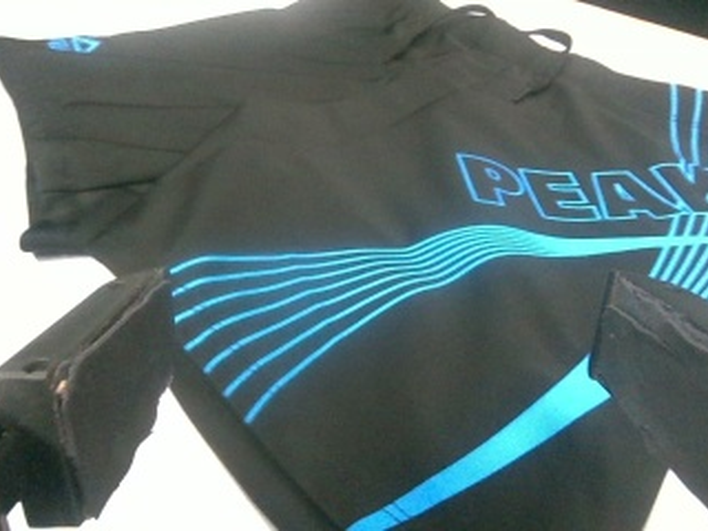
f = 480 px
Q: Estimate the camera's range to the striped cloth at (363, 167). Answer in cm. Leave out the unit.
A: 23.0
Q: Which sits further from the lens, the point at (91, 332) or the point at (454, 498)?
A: point at (454, 498)
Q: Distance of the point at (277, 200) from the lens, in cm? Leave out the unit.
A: 20.8
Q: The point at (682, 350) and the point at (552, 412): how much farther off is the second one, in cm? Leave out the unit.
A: 7.8
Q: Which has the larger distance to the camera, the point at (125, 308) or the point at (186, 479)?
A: point at (186, 479)
